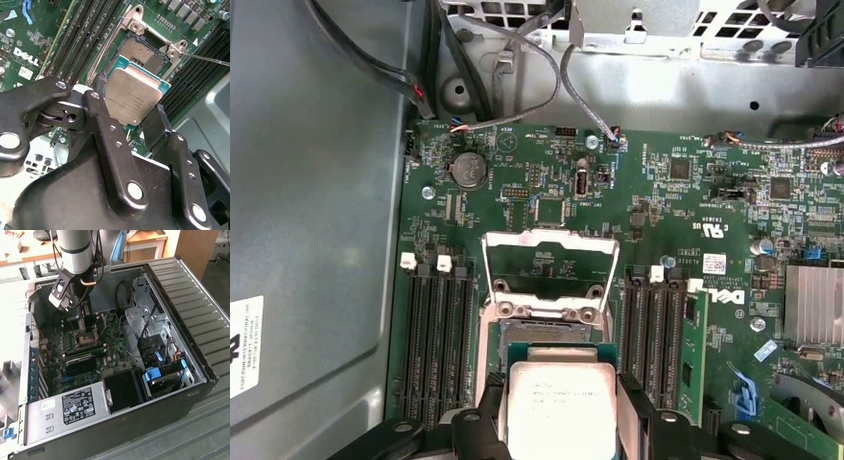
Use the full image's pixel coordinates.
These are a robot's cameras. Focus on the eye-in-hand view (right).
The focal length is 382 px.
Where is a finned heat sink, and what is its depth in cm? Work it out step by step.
Location: (811, 304)
Edges: (813, 343), (815, 267)
Size in the image = √((815 − 813)² + (343 − 267)²) = 76 px
Physical size ≈ 4.2 cm
Distance = focal length × physical size / size in the image = 382 × 4.2 / 76 = 21.1 cm
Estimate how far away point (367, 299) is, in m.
0.200
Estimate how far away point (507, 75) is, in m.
0.244
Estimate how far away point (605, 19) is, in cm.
14.2
